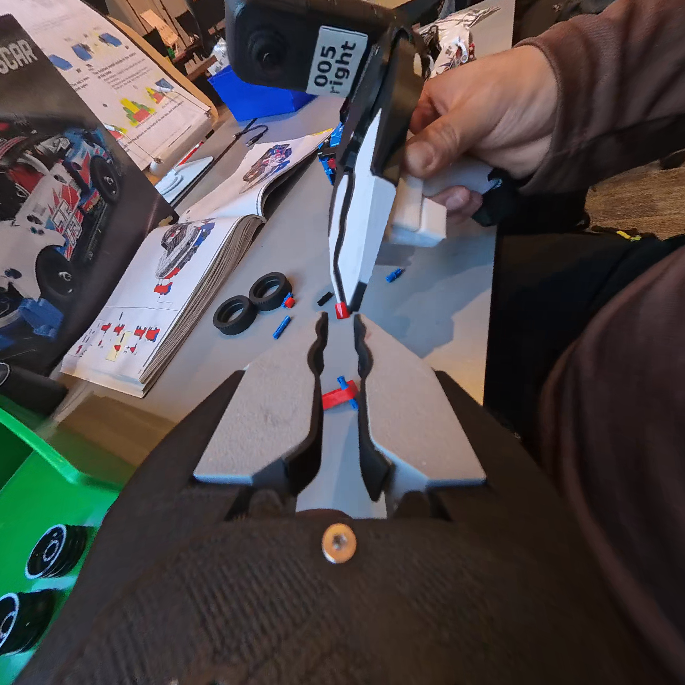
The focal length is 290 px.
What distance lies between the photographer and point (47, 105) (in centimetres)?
34.6

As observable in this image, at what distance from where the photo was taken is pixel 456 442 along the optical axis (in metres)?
0.072

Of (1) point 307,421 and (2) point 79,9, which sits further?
(2) point 79,9

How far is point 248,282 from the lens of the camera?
1.089 feet

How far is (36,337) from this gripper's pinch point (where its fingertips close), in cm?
43.4

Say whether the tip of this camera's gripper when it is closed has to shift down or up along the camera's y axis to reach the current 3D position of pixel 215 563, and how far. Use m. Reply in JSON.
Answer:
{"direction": "down", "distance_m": 0.051}

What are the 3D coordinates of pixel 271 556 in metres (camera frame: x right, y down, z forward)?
(-0.012, 0.036, 0.048)

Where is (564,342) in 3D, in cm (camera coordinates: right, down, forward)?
(21.1, 0.0, 27.2)

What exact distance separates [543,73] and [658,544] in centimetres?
23.4

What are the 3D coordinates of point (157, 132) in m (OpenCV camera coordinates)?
(-0.348, -0.396, 0.542)

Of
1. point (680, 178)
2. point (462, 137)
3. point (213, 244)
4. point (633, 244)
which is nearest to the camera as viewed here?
point (462, 137)

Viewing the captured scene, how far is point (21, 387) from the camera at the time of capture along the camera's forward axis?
0.957 feet

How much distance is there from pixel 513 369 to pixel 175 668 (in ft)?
1.058

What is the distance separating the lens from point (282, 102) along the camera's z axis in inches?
25.96

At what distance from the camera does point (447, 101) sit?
175 millimetres

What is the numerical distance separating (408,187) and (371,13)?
10.6cm

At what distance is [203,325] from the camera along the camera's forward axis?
314 mm

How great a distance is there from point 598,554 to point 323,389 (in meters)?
0.178

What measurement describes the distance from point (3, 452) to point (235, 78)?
2.757 ft

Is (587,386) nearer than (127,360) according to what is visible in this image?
Yes

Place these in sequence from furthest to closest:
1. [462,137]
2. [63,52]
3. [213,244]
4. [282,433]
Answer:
1. [63,52]
2. [213,244]
3. [462,137]
4. [282,433]

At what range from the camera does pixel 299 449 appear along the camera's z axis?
0.229ft

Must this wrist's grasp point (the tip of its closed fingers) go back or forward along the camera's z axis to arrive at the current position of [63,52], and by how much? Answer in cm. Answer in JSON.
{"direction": "forward", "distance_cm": 32.8}

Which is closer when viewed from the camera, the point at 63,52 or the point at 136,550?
the point at 136,550

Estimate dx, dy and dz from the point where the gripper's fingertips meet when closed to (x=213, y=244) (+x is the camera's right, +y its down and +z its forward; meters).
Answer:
(-0.158, -0.106, 0.202)

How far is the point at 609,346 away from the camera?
17.6cm

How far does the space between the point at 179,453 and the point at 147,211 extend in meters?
0.525
